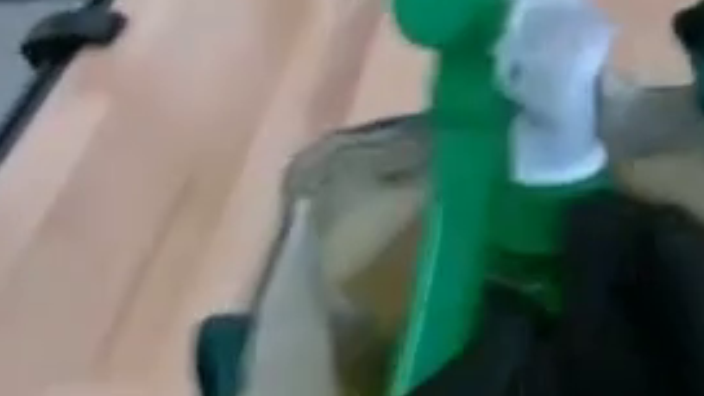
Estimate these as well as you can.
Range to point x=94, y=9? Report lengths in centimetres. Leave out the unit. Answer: 54.9
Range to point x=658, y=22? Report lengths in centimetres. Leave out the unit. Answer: 40.9
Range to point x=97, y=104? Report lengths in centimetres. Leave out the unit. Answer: 49.2
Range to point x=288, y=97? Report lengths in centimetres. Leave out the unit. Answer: 45.0
